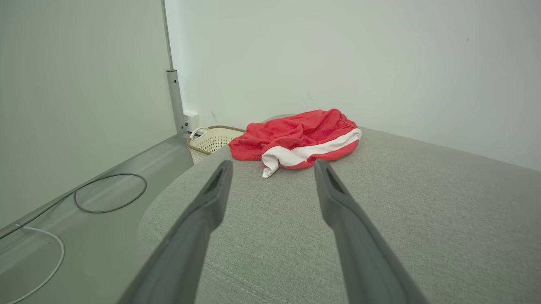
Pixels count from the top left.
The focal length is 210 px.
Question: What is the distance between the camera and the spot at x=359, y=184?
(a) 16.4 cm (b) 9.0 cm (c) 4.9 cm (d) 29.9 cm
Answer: (d)

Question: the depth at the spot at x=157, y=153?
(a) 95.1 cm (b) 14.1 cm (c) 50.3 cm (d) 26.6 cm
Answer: (a)

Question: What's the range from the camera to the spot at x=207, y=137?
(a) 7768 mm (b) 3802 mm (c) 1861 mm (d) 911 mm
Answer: (d)

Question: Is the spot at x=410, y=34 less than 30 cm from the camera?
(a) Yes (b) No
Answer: (b)

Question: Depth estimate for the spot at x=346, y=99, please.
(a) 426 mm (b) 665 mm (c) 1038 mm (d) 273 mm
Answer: (b)

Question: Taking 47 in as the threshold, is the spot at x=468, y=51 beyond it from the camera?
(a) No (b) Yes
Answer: (a)

